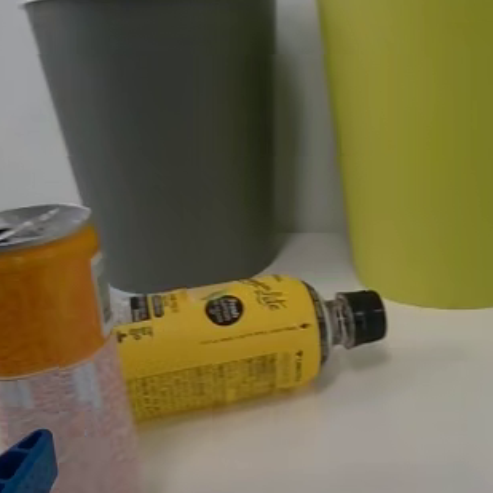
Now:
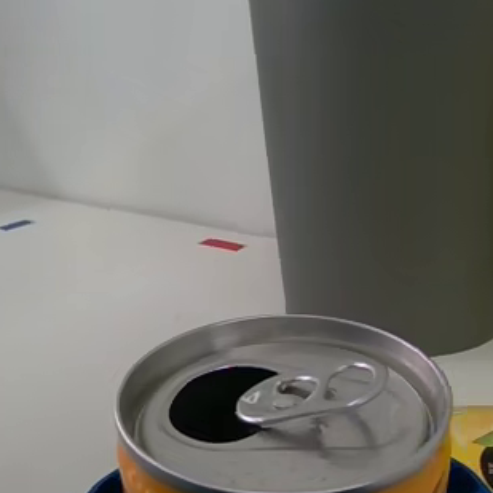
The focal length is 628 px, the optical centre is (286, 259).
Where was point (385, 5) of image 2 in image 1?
[132, 31]
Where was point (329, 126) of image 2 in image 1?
[107, 122]
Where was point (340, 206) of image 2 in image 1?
[126, 182]
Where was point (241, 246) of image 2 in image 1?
hidden
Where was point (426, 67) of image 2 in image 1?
[170, 73]
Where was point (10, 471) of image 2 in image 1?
out of view
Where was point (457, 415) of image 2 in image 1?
[194, 288]
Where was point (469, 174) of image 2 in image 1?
[216, 148]
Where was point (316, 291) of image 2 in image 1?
[119, 252]
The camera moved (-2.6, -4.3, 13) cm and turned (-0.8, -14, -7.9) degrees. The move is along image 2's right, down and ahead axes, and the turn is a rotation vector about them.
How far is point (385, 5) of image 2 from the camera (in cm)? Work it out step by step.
Same point in image 1: (132, 31)
Lens distortion: small
Without the rotation = (132, 31) rotated by (0.8, 14, 7.9) degrees = (320, 18)
Parallax in x = 320 - 385 = -65 px
Pixels from centre = 320 - 286 = 34 px
Depth = (focal length * move right - pixels from centre * move ahead) / parallax = (628 * (-2.6) - 34 * 13) / (-65) = (-1632.8 - 442) / (-65) = -2074.8 / (-65) = 31.9 cm
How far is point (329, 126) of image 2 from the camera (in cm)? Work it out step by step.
Same point in image 1: (107, 122)
Lens distortion: small
Without the rotation = (107, 122) rotated by (0.8, 14, 7.9) degrees = (284, 105)
Parallax in x = 284 - 329 = -45 px
Pixels from centre = 284 - 286 = -2 px
Depth = (focal length * move right - pixels from centre * move ahead) / parallax = (628 * (-2.6) - (-2) * 13) / (-45) = (-1632.8 - (-26)) / (-45) = -1606.8 / (-45) = 35.7 cm
